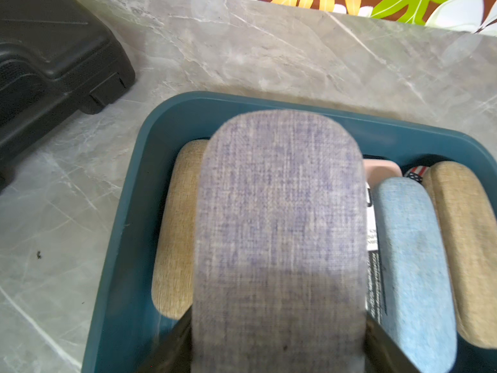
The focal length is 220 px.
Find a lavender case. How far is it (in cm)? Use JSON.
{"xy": [278, 217], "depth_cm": 6.7}
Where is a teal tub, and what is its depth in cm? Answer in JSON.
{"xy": [129, 234], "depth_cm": 16.5}
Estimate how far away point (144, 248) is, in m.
0.19
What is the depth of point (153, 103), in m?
0.26
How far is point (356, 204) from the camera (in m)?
0.07
